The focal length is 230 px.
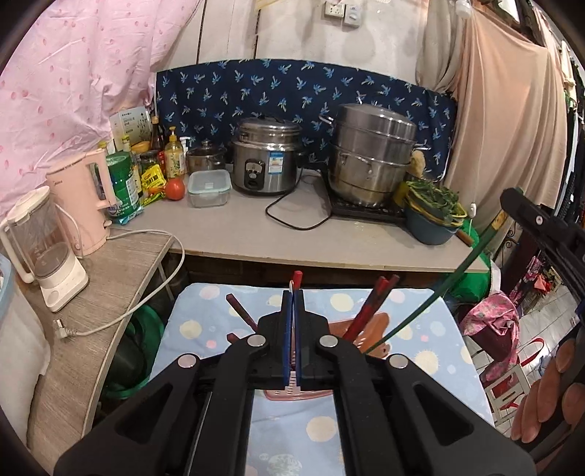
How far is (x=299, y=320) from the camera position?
95 mm

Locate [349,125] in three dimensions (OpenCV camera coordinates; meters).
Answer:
(0.171, -0.340, 0.611)

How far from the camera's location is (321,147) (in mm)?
987

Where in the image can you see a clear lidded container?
(209, 188)

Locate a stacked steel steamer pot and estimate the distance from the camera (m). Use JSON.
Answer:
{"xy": [372, 154], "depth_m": 0.613}

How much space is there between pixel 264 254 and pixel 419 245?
509mm

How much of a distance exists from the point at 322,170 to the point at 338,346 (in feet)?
3.514

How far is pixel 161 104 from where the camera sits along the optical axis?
0.803m

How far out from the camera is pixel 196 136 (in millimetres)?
943

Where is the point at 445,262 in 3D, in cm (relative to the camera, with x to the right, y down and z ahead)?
(49.9, 8.1, 61.0)

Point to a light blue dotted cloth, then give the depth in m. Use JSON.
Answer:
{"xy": [205, 329], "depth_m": 0.401}

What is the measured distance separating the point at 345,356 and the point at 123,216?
746 mm

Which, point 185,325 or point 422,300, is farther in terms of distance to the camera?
point 422,300

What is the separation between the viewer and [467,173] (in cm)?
80.6

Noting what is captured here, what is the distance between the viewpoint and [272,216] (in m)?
0.674

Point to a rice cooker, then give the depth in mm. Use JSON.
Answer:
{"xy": [263, 161], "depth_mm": 702}

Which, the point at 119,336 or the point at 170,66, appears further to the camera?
the point at 170,66

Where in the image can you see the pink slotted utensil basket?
(369,325)

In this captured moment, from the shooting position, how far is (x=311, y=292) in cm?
50.9

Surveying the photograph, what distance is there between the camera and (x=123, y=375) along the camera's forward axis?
38.9 cm

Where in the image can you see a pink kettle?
(82, 199)

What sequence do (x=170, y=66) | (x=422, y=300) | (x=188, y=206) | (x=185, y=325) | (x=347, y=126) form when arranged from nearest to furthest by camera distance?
(x=185, y=325), (x=422, y=300), (x=347, y=126), (x=188, y=206), (x=170, y=66)

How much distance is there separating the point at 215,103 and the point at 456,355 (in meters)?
1.229
